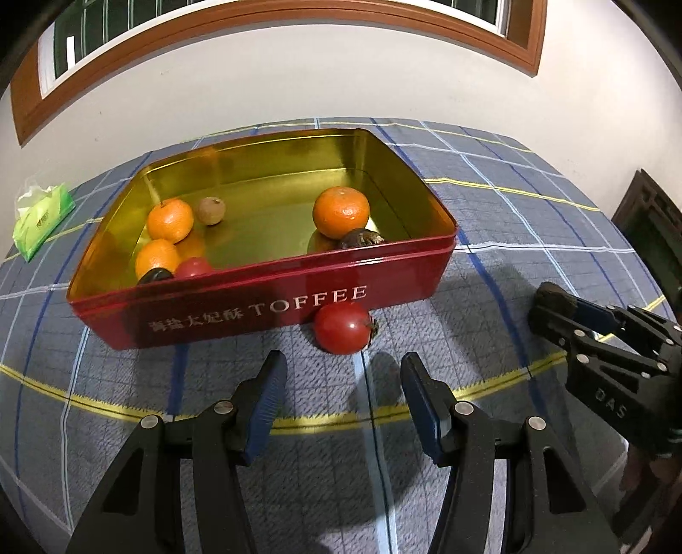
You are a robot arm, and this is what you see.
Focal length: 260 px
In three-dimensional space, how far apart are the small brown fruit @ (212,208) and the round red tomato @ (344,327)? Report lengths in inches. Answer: 6 in
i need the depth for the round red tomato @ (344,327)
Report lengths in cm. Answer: 12 cm
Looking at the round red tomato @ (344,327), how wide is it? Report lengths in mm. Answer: 30 mm
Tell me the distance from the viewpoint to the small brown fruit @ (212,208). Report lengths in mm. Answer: 186 mm
